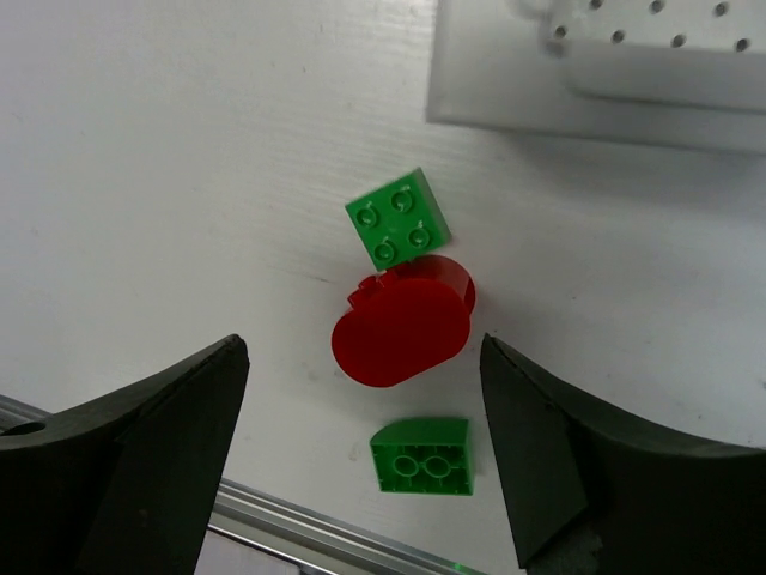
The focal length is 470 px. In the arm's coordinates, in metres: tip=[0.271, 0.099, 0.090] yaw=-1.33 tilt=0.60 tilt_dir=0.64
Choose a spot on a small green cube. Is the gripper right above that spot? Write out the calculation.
Small green cube: at (400, 224)
Spot straight below the gripper: (395, 301)
Error right in the image ≈ -0.001 m
Error up in the image ≈ 0.029 m
Image right, in the arm's axes = (cos(yaw), sin(yaw)) = (cos(-1.33), sin(-1.33)) = (0.238, -0.971)
Image up, in the arm's axes = (-sin(yaw), cos(yaw)) = (0.971, 0.238)
Move = error right × image right + error up × image up = -0.001 × (0.238, -0.971) + 0.029 × (0.971, 0.238) = (0.028, 0.008) m
Goal = tip + move = (0.271, 0.099) + (0.028, 0.008) = (0.299, 0.107) m
Length of the move = √(0.028² + 0.008²) = 0.029 m
Lined up (within 0.02 m)? 0.029 ≥ 0.02, so no
